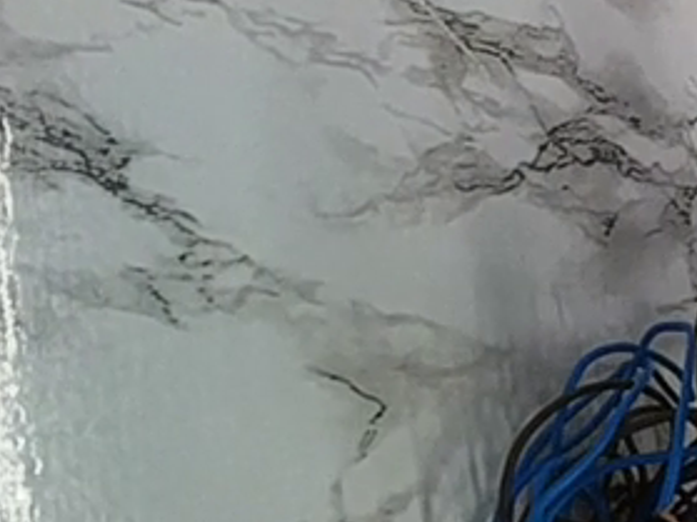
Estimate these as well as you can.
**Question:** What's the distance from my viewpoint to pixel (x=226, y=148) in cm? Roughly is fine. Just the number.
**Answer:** 15

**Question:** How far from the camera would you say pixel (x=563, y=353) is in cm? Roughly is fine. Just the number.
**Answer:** 18

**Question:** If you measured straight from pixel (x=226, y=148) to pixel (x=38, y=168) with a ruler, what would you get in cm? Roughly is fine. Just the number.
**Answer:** 3

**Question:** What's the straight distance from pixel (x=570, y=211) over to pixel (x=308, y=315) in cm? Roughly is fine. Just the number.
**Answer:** 8

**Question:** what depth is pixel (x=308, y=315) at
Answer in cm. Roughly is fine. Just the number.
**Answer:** 15

